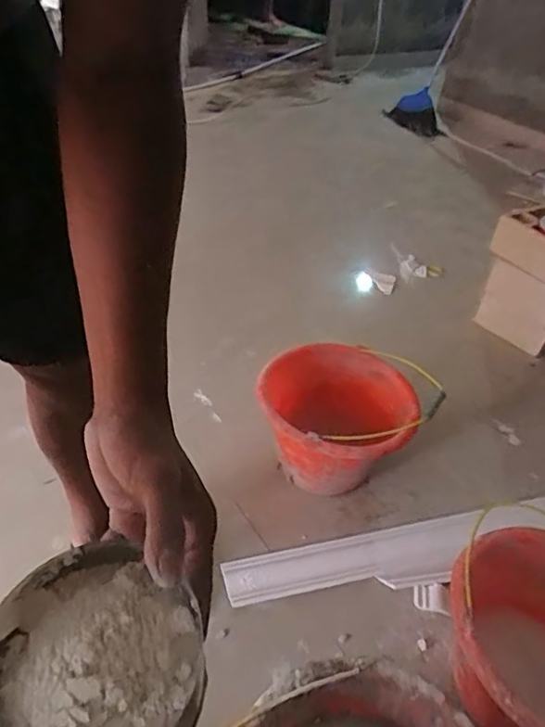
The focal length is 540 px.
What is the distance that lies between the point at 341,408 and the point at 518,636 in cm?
48.9

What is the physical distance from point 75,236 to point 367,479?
887 millimetres

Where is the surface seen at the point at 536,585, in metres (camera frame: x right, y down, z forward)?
(0.422, 0.355, 0.866)

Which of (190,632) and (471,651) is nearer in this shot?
(190,632)

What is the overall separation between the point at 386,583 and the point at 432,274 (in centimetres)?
113.4

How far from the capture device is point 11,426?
124.4 cm

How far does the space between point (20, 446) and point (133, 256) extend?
3.373 feet

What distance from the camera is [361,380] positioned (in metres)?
1.100

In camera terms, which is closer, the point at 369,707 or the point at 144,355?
the point at 144,355

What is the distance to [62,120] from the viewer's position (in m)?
0.354

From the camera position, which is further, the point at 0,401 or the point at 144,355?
the point at 0,401

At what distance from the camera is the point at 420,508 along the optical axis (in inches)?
43.17

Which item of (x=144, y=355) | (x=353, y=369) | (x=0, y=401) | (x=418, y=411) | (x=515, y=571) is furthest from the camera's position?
(x=0, y=401)

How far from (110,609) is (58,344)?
39.6 cm

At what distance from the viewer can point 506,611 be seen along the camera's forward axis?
0.905m

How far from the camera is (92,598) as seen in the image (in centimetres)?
28.3

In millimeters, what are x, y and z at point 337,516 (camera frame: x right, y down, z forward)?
(123, 288, 1018)

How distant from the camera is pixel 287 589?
0.921m

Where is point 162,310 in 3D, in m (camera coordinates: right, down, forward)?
(-0.075, -0.037, 0.372)

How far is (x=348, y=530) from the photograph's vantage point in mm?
994

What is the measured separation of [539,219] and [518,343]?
343mm

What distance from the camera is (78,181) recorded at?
0.361 meters

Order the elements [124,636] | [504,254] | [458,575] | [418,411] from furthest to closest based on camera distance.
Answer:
[504,254] > [418,411] > [458,575] > [124,636]
